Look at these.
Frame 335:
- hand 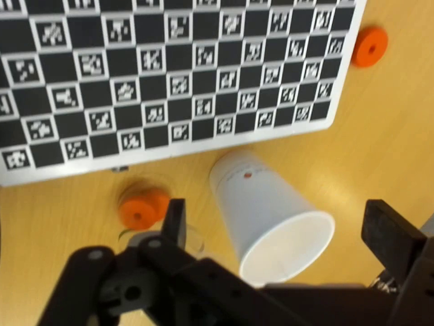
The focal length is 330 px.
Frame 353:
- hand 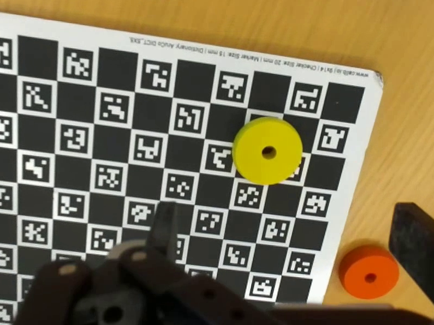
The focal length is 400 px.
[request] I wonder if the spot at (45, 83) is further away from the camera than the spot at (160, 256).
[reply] Yes.
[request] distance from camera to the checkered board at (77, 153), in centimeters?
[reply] 21.6 centimetres.
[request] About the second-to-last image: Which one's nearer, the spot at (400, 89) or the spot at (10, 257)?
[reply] The spot at (10, 257).
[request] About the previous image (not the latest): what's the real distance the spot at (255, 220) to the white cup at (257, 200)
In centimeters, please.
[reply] 1.9 centimetres.
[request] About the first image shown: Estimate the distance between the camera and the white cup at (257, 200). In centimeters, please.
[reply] 27.0 centimetres.
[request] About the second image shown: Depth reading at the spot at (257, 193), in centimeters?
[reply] 22.8 centimetres.
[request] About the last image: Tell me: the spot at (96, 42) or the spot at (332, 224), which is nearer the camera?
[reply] The spot at (96, 42).
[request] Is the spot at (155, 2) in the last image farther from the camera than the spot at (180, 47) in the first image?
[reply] No.
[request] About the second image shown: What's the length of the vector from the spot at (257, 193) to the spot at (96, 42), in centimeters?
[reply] 11.7 centimetres.
